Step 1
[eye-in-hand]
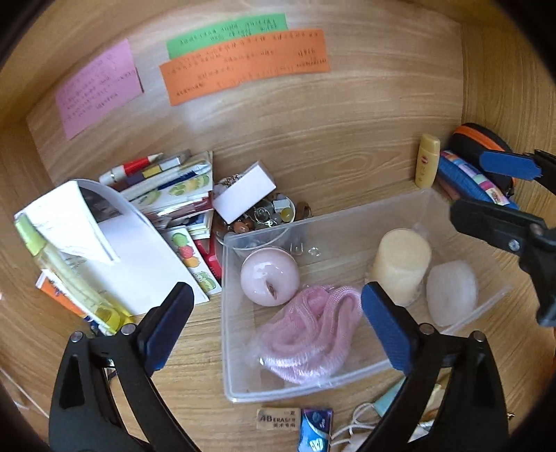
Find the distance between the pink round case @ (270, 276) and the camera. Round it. 8 in
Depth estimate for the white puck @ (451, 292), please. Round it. 5 in
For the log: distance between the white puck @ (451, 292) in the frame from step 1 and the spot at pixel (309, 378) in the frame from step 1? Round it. 6 in
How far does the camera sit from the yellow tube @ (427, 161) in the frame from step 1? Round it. 12 in
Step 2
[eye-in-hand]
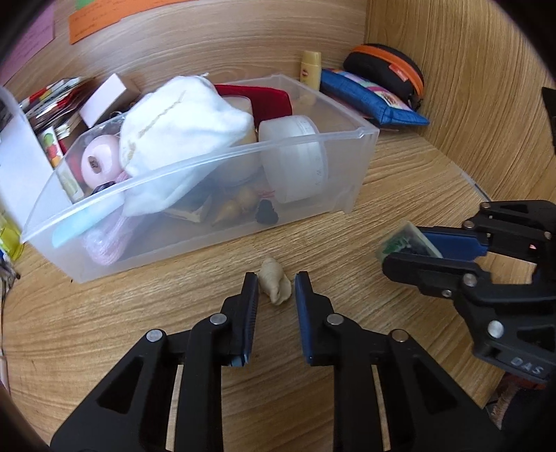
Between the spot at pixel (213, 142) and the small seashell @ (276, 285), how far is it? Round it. 4 in
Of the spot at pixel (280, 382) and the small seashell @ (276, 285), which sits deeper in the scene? the small seashell @ (276, 285)
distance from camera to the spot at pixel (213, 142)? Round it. 4 in
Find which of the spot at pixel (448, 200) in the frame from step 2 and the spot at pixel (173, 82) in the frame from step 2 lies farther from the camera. the spot at pixel (448, 200) in the frame from step 2
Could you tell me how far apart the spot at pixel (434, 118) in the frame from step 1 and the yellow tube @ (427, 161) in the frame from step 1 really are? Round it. 4 in
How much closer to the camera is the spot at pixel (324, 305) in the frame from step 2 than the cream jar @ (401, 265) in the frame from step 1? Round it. 3 in
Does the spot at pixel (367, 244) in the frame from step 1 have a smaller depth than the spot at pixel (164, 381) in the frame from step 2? no
